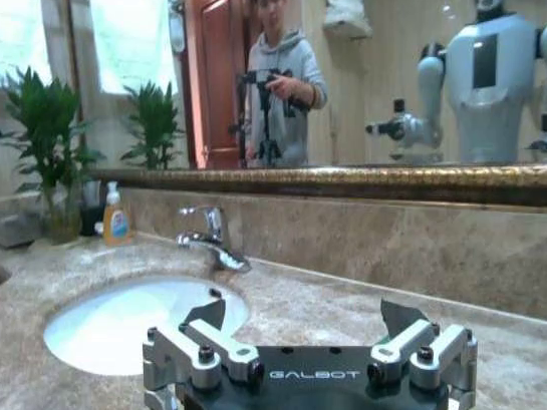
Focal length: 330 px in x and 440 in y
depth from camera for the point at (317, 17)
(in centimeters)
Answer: 207.7
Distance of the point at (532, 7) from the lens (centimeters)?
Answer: 175.0
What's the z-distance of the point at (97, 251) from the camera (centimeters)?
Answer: 106.0
